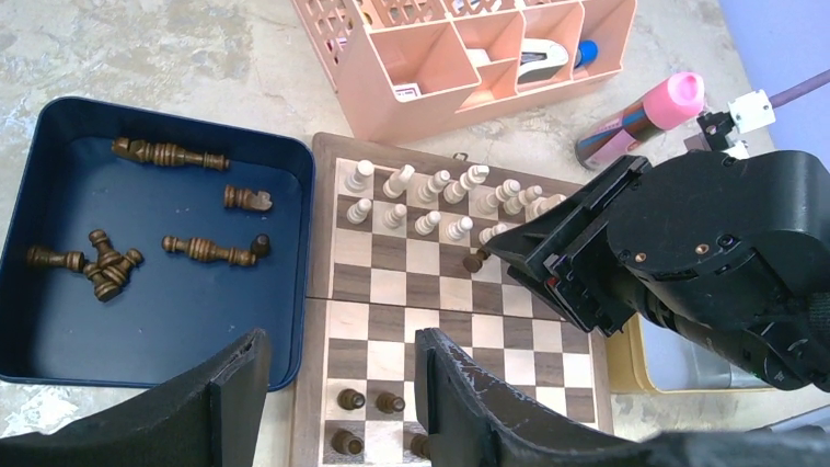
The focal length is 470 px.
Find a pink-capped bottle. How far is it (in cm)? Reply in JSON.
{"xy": [670, 103], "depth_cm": 41.6}
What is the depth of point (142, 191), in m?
0.360
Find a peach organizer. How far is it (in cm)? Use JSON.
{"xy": [393, 37], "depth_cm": 38.3}
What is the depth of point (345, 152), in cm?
40.1
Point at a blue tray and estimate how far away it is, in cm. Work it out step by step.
Location: (60, 339)
Endpoints: (136, 386), (160, 114)
Apparent size = √((160 - 136)² + (386 - 114)²) = 273 px
Real size ≈ 19.1 cm
Distance from the camera = focal length × real size / apparent size = 470 × 19.1 / 273 = 32.9 cm
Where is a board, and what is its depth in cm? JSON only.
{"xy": [393, 286], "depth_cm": 38.3}
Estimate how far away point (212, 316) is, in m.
0.354
